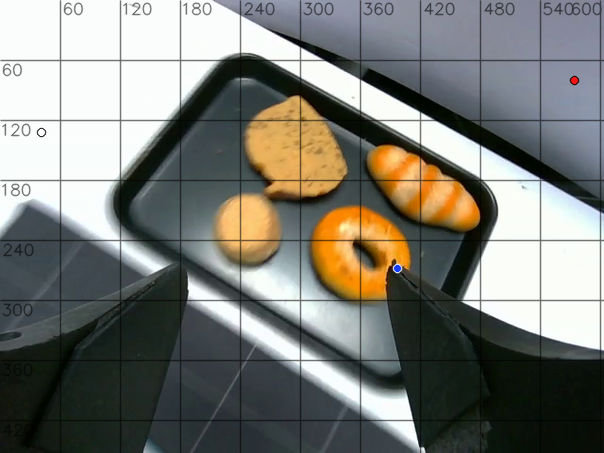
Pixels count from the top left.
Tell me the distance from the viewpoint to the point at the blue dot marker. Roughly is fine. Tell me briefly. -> About 138 mm.
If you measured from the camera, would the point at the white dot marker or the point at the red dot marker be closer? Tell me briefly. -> The point at the red dot marker is nearer.
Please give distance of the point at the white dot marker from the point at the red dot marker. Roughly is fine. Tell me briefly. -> Straight line: 525 mm.
